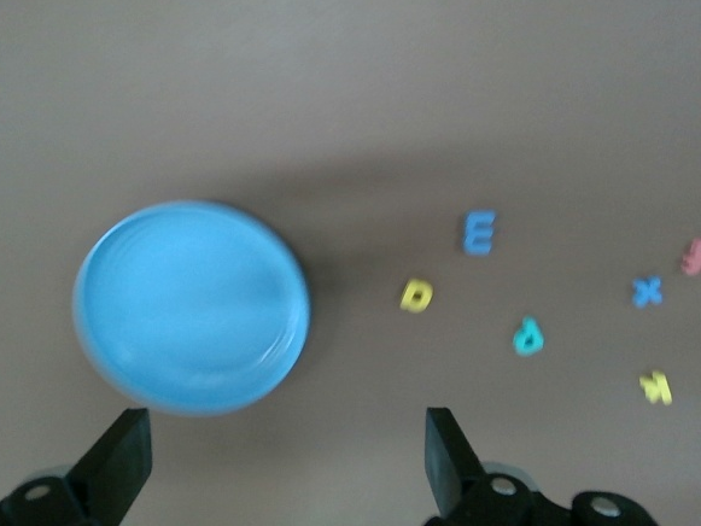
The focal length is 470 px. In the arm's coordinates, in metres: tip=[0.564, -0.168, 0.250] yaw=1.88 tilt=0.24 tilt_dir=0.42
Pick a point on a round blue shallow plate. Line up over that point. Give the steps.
Round blue shallow plate: pixel (192, 297)
Going straight down, the gripper lands at: (298, 217)
Gap right in the image ≈ -0.097 m
Gap up in the image ≈ -0.069 m
Image right, in the arm's axes = (cos(yaw), sin(yaw)) = (cos(1.88), sin(1.88)) = (-0.304, 0.953)
Image up, in the arm's axes = (-sin(yaw), cos(yaw)) = (-0.953, -0.304)
Move = gap right × image right + gap up × image up = -0.097 × (-0.304, 0.953) + (-0.069) × (-0.953, -0.304) = (0.095, -0.071) m
New position = tip + move = (0.564, -0.168) + (0.095, -0.071) = (0.659, -0.239) m
Length of the move = √(0.095² + (-0.071)²) = 0.119 m
Lined up before moving (within 0.02 m)? 0.119 ≥ 0.02, so no
